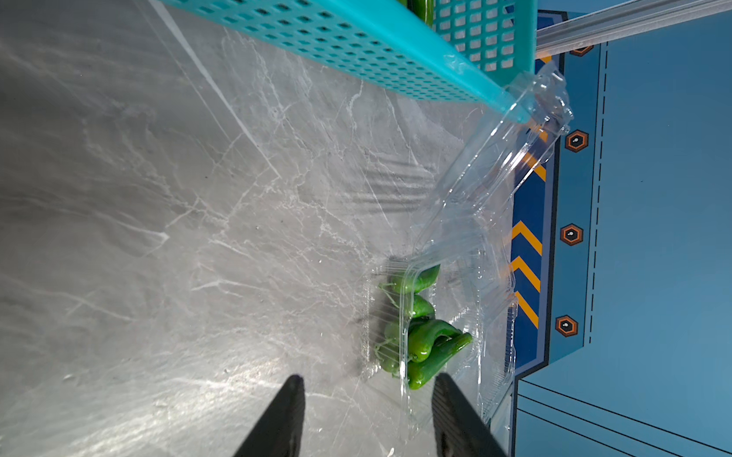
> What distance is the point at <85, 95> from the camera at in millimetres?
about 116 millimeters
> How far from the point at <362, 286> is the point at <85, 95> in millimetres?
about 198 millimeters
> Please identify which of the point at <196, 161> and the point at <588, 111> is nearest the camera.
the point at <196, 161>
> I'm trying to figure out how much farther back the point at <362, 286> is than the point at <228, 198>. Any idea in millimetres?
about 92 millimeters
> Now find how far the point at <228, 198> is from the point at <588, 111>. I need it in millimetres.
about 758 millimeters
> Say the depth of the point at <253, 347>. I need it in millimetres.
about 178 millimeters
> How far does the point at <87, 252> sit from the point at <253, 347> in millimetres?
about 93 millimeters
